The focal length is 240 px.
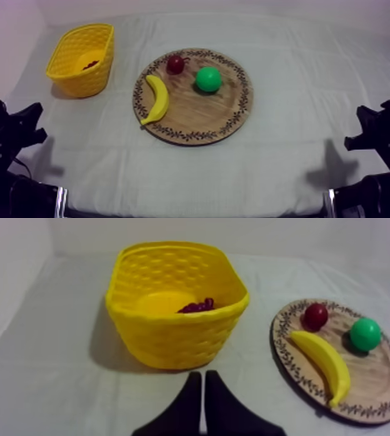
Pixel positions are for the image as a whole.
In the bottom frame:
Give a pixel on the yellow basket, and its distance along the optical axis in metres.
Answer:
[174,338], 0.292 metres

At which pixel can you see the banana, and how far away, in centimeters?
(325,363), 35.1 centimeters

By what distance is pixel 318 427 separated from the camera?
0.945 ft

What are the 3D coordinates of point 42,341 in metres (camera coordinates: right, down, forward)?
(-0.276, 0.026, 0.374)

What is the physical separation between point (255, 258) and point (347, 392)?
48.9cm

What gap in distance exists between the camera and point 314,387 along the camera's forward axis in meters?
0.331

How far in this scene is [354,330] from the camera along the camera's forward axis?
398 mm

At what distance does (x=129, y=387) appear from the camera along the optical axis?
1.066 ft

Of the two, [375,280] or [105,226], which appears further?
[375,280]

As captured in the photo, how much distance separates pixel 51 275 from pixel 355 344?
73.3 cm

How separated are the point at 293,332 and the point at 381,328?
0.299m

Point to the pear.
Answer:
(366, 333)

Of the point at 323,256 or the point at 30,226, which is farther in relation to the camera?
the point at 323,256

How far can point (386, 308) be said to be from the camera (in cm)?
54.9

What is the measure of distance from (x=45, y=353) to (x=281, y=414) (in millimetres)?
385

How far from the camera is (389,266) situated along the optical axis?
0.741 m

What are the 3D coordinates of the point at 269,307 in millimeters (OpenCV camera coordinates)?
(157, -42, 497)

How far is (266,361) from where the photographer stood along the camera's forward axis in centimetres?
38.0

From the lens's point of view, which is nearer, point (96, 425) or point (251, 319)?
point (96, 425)

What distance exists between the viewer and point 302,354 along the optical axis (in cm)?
38.7

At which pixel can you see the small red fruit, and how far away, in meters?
[315, 315], 0.424 meters
